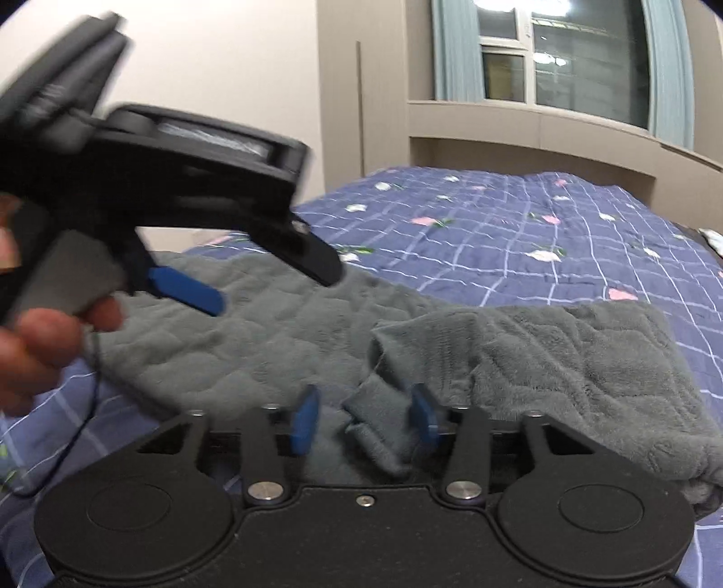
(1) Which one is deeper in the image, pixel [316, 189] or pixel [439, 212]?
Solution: pixel [316, 189]
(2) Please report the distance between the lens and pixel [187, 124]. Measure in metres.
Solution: 0.09
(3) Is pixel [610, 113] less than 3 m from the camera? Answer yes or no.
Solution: Yes
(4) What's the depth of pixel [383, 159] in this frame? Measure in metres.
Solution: 1.77
